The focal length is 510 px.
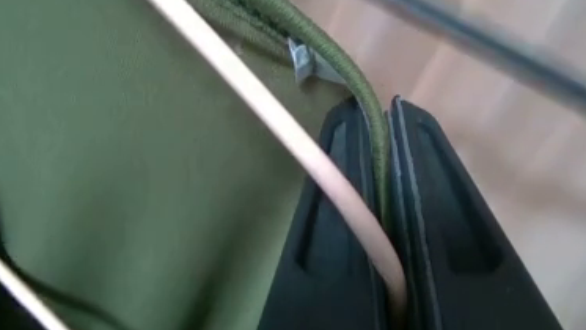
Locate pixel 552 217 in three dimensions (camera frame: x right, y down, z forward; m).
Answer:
(0.393, 0.080, 0.745)

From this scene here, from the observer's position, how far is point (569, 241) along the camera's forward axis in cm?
76.4

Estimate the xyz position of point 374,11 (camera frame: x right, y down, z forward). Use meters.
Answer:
(0.106, -0.198, 0.646)

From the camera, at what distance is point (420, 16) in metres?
0.63

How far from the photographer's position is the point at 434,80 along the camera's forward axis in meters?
0.68

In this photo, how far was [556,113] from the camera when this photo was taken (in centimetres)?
64.6

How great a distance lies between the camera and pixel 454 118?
703 millimetres

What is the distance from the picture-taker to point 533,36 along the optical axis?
0.60 metres

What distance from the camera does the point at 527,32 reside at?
0.60m

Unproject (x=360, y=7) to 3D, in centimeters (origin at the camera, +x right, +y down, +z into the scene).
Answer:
(8.8, -20.5, 65.0)

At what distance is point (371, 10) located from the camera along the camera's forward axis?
646 millimetres

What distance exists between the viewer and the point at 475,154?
2.374 ft
